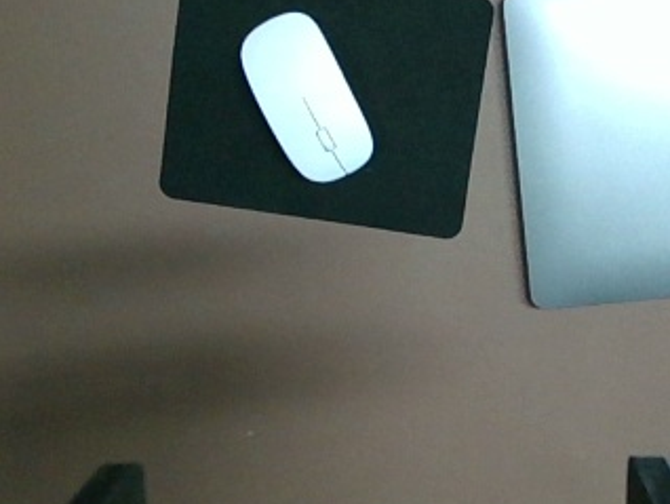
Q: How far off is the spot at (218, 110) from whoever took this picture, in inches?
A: Approximately 21.7 in.
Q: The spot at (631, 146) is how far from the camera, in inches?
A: Somewhere near 20.0 in.
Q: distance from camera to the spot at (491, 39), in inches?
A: Depth: 20.2 in.
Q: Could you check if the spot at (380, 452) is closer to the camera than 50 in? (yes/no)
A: yes
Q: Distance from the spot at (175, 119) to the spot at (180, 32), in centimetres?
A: Close to 5.7 cm.
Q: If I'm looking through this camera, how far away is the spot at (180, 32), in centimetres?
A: 54.4 cm, roughly.
